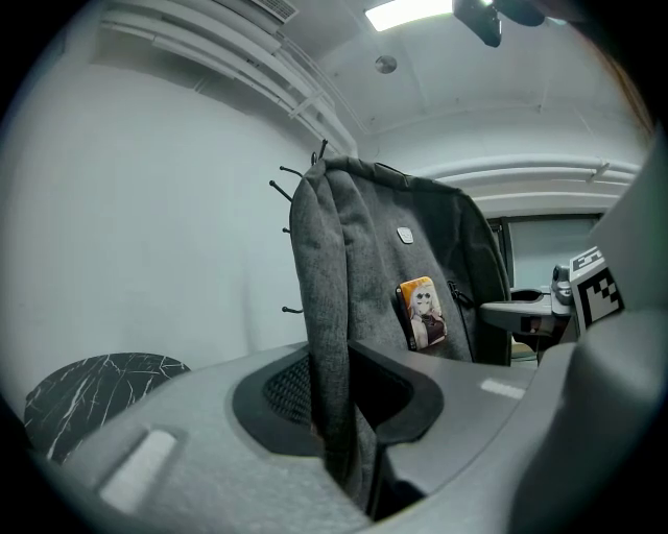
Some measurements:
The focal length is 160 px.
Please determine how far apart the spot at pixel x=392, y=180 and the spot at pixel x=286, y=318 are. (in mm) Say it as you would aloud.
Answer:
one thousand three hundred sixty-four millimetres
Say which is nearer to the lens: the spot at pixel x=238, y=268 or the spot at pixel x=420, y=300.
Answer:
the spot at pixel x=420, y=300
farther from camera: the spot at pixel x=445, y=201 or the spot at pixel x=286, y=318?
Answer:
the spot at pixel x=286, y=318
